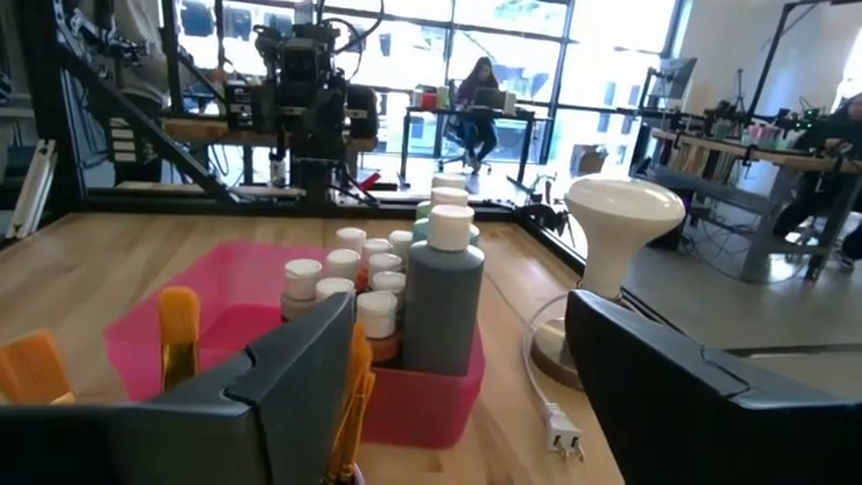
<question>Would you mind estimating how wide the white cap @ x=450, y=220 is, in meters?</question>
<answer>About 0.024 m</answer>
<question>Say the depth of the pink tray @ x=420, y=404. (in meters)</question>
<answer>About 0.284 m</answer>
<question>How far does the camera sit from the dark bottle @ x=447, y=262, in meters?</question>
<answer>About 0.263 m</answer>
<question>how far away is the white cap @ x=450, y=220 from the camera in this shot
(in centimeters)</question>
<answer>About 26.2 cm</answer>
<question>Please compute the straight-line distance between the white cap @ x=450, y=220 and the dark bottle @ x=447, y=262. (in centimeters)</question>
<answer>About 2.5 cm</answer>
